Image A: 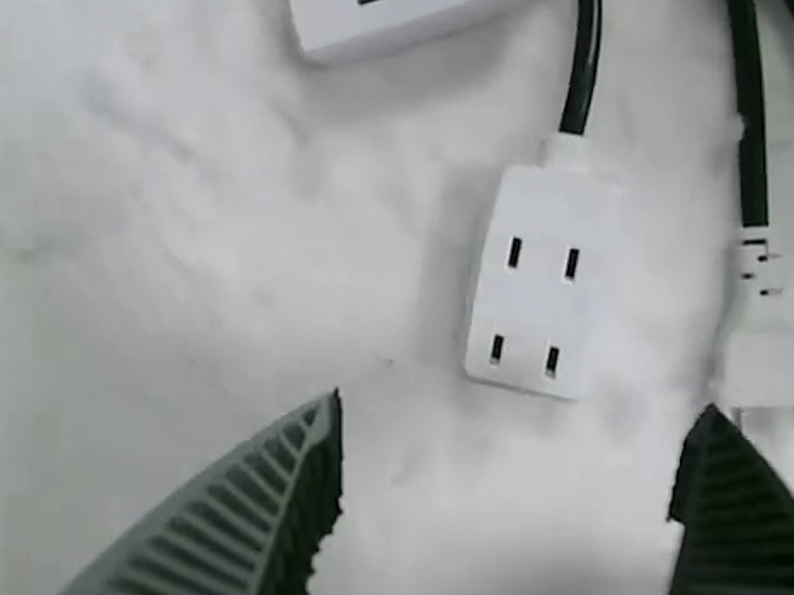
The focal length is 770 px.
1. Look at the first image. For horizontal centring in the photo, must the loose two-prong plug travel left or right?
Left.
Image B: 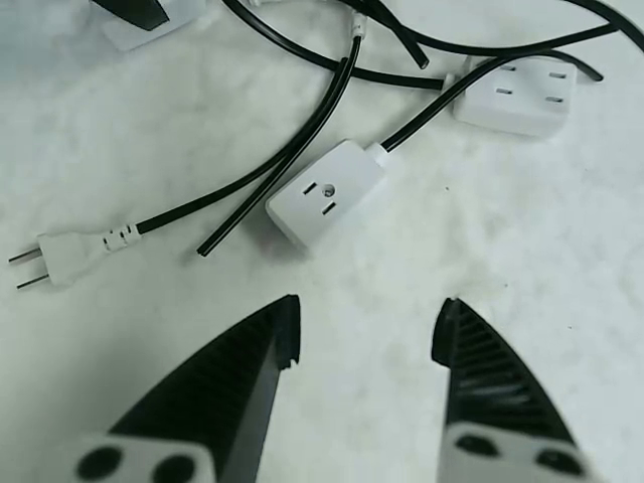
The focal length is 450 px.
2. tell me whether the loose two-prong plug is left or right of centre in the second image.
Left.
